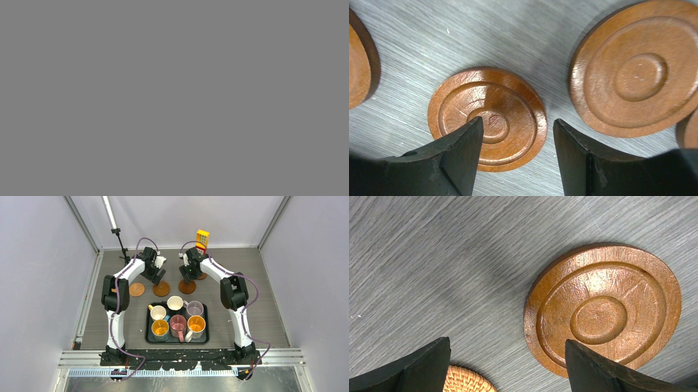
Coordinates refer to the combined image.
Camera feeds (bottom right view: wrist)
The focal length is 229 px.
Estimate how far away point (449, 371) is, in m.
0.191
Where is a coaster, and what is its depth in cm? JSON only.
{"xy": [603, 309], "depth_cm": 16.5}
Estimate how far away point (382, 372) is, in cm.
8.7
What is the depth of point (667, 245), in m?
0.146
